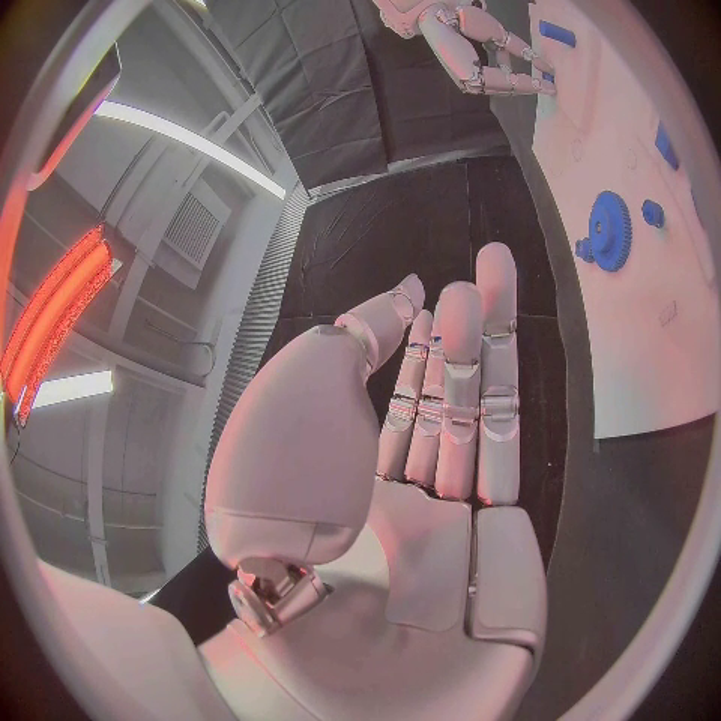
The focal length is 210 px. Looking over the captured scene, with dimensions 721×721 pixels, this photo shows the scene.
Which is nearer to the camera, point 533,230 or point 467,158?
point 533,230

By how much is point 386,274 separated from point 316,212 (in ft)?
2.523

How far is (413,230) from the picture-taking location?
2.727ft

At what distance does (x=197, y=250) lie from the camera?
4.329ft

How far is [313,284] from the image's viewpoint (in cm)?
101.9

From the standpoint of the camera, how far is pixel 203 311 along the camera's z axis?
1448mm

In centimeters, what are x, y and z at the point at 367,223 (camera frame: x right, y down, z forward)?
(1.9, -57.7, 97.1)

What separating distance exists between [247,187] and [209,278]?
956 millimetres

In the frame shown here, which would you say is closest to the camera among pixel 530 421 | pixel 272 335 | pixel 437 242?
pixel 530 421

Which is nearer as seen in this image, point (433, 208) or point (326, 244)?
point (433, 208)

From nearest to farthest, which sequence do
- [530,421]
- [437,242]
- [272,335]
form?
[530,421], [437,242], [272,335]

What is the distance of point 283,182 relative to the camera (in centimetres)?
167.6

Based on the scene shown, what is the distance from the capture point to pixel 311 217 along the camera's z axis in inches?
48.36

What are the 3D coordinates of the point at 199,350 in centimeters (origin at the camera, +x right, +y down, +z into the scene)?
(-134.3, -7.3, 135.5)

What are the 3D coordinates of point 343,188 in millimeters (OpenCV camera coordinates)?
(-134, -919, 1169)

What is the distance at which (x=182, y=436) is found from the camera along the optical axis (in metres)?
1.139

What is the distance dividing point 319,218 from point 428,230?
0.744 m

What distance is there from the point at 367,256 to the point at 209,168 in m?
1.892

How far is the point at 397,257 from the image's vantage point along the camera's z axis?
2.723 ft

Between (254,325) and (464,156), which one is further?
(254,325)

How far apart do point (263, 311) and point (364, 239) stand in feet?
2.288

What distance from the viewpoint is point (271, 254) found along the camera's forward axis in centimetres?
133.1

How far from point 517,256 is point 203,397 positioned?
1.914 m
